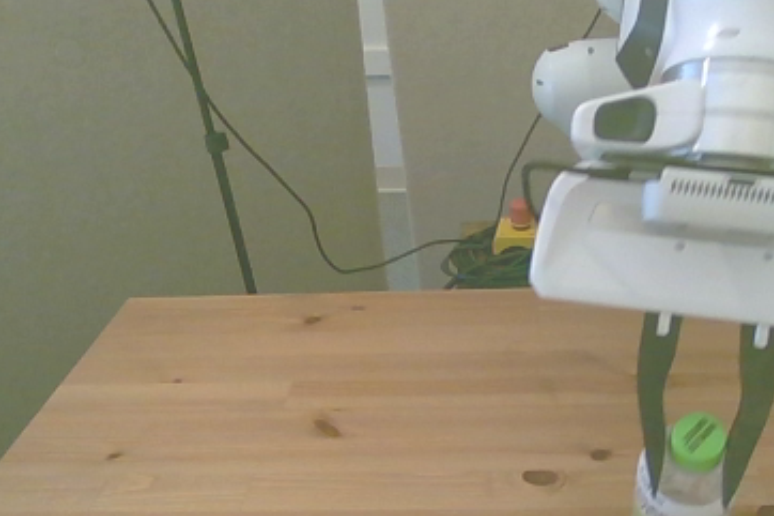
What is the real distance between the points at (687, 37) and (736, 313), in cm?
14.4
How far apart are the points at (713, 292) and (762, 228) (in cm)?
4.1
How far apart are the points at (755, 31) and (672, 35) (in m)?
0.064
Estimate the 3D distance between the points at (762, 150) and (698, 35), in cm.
6.9
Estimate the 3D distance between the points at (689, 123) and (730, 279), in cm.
8.3
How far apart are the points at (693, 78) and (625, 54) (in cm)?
9.5
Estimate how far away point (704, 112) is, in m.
0.413
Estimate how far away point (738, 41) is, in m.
0.408
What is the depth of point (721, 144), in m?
0.411
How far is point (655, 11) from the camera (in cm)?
46.7
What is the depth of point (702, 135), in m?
0.414
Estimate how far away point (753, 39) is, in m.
0.406
